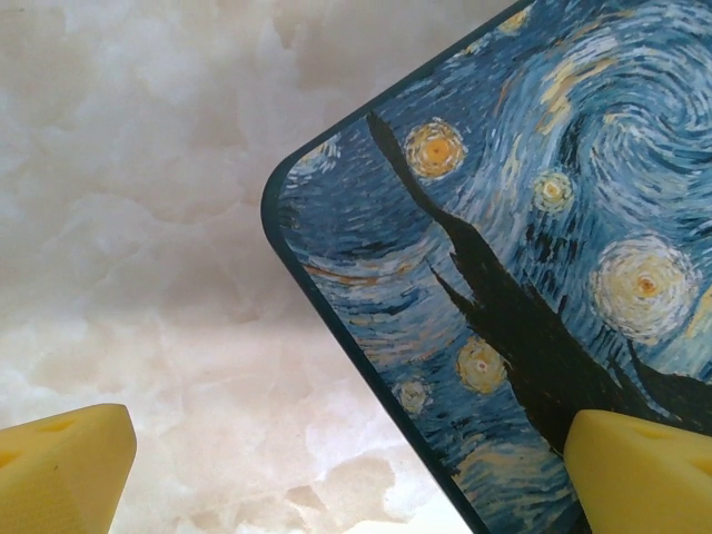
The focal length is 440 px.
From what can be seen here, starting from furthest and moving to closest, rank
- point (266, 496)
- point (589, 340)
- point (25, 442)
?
1. point (266, 496)
2. point (589, 340)
3. point (25, 442)

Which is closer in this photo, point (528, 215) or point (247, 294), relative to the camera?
point (528, 215)

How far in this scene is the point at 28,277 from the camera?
0.16m

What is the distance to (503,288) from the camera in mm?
102

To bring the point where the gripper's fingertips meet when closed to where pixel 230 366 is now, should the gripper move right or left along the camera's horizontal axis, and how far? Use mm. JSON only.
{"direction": "left", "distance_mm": 45}

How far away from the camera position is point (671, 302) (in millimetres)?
98

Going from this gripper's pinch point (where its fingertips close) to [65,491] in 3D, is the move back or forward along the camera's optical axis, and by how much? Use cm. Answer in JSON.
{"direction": "back", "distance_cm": 2.0}

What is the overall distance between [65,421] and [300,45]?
0.15m

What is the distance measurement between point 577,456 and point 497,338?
29 millimetres

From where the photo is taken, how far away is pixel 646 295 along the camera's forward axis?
9.9 centimetres

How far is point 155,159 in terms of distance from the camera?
16.7 cm

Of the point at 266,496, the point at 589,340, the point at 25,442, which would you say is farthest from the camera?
the point at 266,496

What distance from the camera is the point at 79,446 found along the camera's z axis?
77mm

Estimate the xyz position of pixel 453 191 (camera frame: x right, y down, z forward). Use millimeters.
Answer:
(25, -19, 104)

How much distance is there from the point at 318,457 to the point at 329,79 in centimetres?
14.5

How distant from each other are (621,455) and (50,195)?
195 millimetres

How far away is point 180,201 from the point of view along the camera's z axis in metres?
0.17

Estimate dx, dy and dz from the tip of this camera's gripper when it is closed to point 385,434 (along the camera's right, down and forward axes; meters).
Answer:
(0.013, 0.027, 0.071)

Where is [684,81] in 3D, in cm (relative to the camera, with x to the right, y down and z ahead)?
(8.2, -4.6, 10.6)

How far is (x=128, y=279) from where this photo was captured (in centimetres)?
16.4

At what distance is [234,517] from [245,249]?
0.328 feet

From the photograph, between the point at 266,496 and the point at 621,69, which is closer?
the point at 621,69

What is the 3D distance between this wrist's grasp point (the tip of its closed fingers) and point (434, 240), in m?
0.05

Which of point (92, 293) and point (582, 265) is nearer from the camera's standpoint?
point (582, 265)

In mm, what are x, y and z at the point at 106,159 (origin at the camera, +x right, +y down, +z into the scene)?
(-93, -43, 166)

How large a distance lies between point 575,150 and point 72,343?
17.7cm

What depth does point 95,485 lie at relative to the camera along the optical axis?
8.2cm
